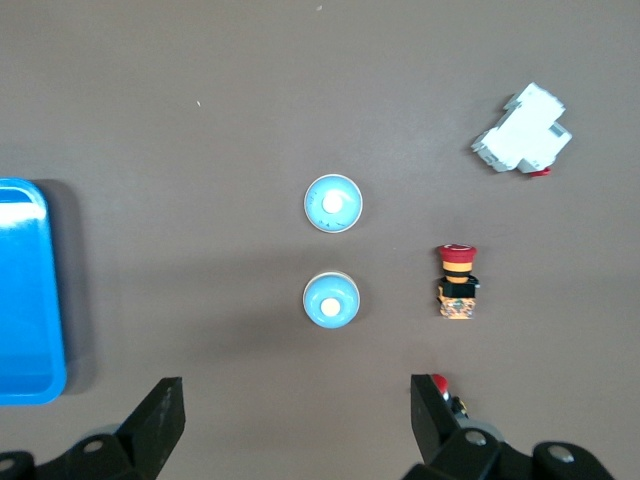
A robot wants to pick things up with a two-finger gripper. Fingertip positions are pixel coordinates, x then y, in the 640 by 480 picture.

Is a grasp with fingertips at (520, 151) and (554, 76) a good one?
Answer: No

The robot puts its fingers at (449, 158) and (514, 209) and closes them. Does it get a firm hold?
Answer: No

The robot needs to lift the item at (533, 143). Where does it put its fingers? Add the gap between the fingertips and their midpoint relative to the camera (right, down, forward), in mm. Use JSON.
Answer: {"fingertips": [[482, 117], [552, 165]], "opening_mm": 90, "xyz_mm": [206, -105, 405]}

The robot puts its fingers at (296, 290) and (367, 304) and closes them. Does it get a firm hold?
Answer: Yes

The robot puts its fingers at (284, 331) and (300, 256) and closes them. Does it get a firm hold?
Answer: No

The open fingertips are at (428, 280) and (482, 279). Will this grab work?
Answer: Yes

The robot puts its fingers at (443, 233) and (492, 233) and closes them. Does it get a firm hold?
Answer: No

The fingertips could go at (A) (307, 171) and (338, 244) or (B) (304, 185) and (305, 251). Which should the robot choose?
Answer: A

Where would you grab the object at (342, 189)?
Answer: [[326, 167], [340, 240]]

